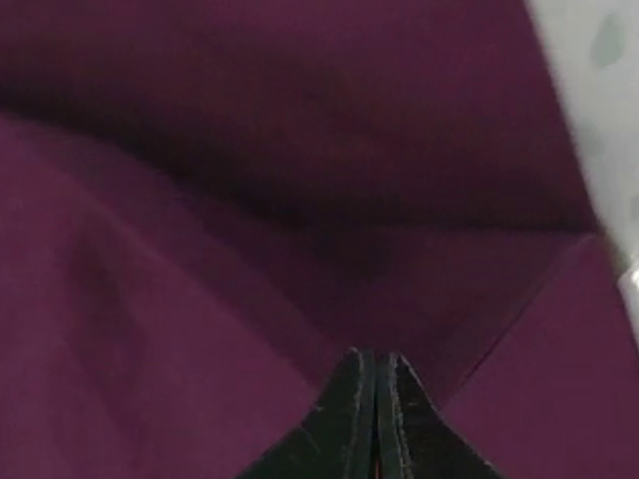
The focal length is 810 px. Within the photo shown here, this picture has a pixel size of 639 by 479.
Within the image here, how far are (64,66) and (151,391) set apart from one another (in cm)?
11.2

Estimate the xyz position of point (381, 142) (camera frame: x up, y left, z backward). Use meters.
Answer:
(0.030, -0.020, -0.255)

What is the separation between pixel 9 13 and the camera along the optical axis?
27.4 centimetres

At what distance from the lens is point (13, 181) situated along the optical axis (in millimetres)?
273

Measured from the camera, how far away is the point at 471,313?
0.814ft

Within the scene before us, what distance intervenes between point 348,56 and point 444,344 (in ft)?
0.306

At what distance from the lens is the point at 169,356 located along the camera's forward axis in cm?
27.5

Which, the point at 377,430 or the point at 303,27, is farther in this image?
the point at 303,27

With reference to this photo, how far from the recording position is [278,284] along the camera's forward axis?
26.2 cm

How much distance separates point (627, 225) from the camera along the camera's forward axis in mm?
244

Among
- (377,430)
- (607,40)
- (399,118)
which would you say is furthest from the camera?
(399,118)

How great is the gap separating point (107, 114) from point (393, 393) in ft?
0.618

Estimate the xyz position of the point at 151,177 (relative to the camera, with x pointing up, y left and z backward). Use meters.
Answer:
(0.020, 0.055, -0.273)

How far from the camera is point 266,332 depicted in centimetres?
25.5

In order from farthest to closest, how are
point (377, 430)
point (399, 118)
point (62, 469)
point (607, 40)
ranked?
1. point (62, 469)
2. point (399, 118)
3. point (607, 40)
4. point (377, 430)

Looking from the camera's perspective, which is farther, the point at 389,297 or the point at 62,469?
the point at 62,469

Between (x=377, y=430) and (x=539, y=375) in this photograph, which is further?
(x=539, y=375)

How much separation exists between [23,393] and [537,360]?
0.181 m

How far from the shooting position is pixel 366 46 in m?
0.249

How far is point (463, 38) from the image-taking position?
0.792ft

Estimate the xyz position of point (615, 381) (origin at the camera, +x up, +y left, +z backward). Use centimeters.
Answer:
(-4.6, -9.6, -25.5)

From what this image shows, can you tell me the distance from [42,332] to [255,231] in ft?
0.277

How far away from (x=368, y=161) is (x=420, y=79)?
0.030 m
